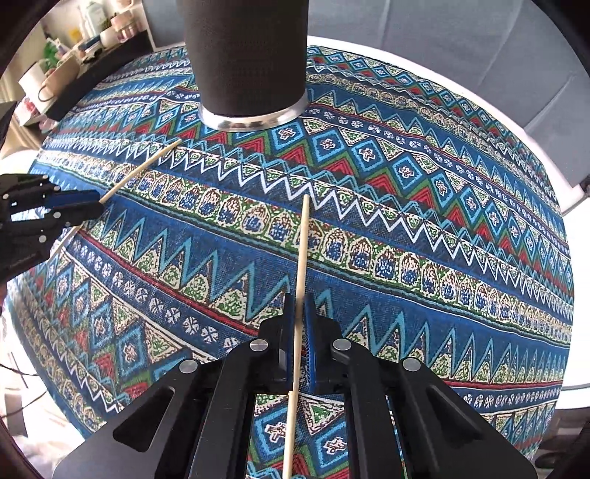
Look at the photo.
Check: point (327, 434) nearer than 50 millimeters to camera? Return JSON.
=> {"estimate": false}
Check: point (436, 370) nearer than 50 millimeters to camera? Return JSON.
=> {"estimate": false}
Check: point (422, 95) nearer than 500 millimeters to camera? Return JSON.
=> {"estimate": true}
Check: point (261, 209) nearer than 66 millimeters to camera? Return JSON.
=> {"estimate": false}
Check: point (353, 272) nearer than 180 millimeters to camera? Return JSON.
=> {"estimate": true}
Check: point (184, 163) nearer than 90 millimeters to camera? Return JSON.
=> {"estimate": false}
